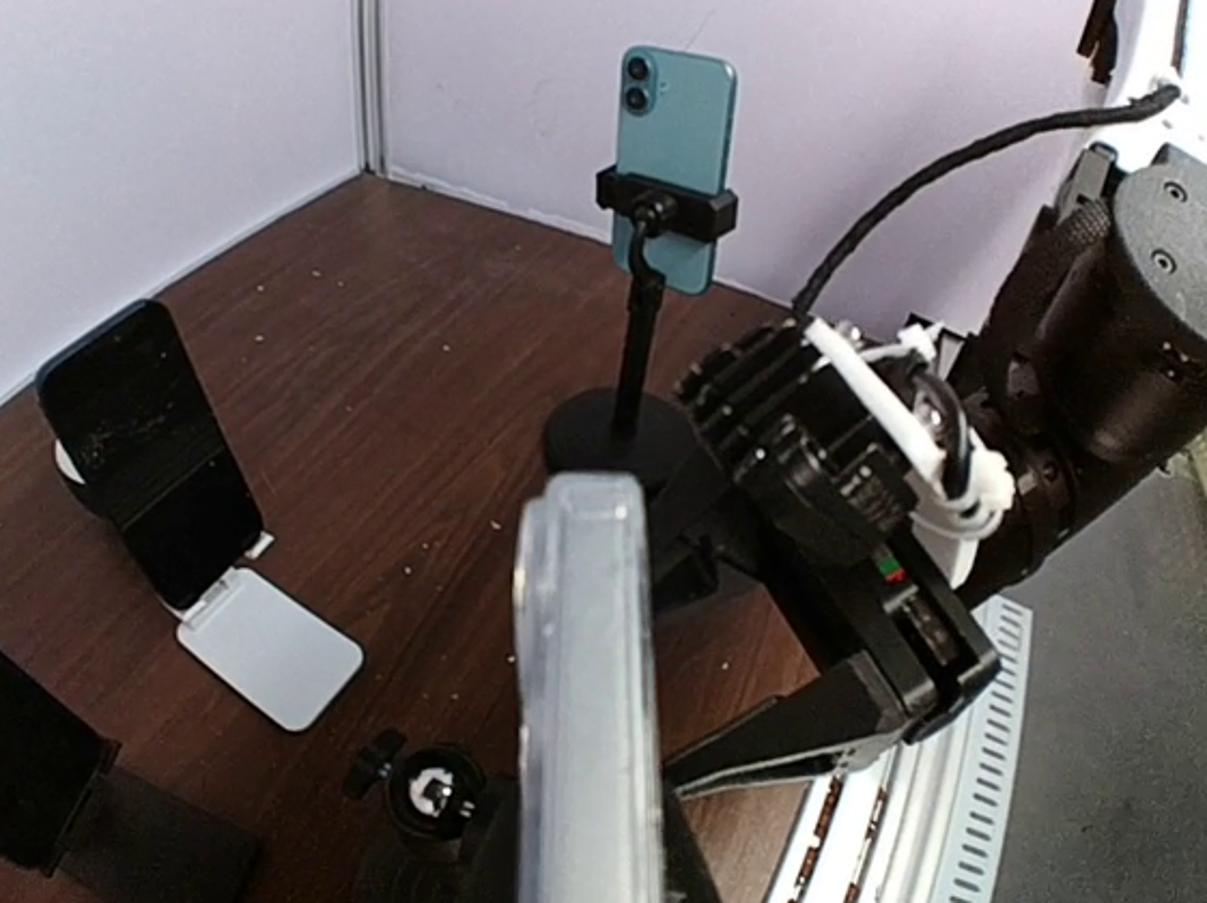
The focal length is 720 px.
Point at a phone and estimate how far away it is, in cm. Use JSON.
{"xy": [597, 729], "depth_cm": 5.4}
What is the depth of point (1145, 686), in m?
0.402
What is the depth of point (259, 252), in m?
0.708
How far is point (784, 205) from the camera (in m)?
0.711
